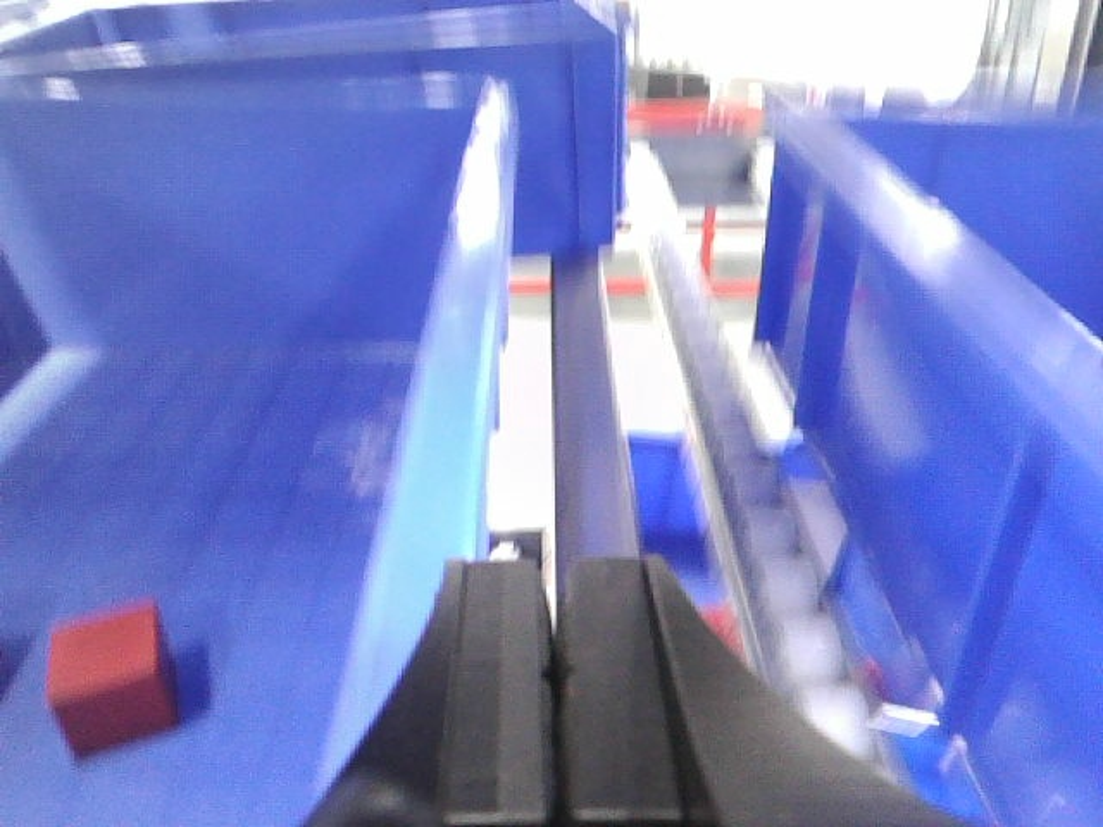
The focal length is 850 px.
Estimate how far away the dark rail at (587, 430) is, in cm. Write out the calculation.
Actual span ≈ 3.7 cm
Edge pixels: (554, 431), (623, 430)
Apparent span = √((623 − 554)² + (431 − 430)²) = 69 px
Distance = focal length × actual span / apparent span = 850 × 3.7 / 69 = 45.6 cm
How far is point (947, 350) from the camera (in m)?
0.302
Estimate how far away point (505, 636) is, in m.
0.092
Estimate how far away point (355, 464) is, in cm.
45.5
